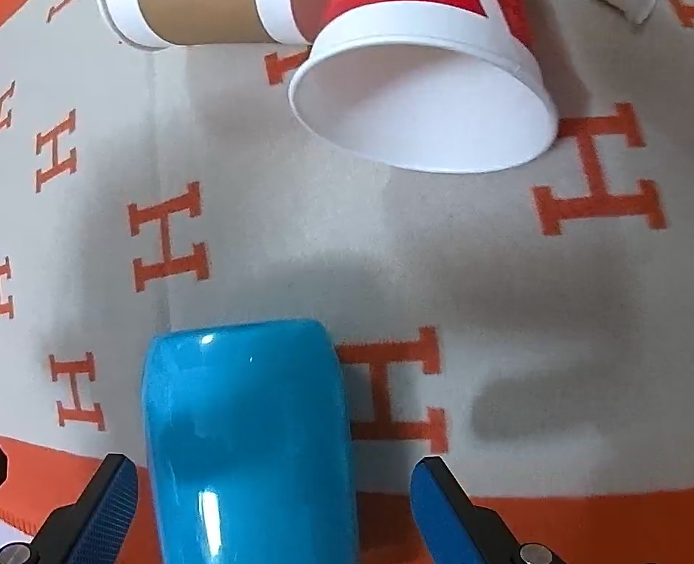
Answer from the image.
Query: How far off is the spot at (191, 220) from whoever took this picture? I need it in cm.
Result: roughly 19.2 centimeters
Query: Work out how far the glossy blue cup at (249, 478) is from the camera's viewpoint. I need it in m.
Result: roughly 0.117 meters
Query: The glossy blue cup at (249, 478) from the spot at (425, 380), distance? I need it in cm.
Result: roughly 6.9 centimeters
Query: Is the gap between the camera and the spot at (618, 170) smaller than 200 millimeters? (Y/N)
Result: Y
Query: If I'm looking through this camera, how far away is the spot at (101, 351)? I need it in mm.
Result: roughly 211 millimeters
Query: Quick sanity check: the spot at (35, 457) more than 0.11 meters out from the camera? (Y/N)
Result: Y
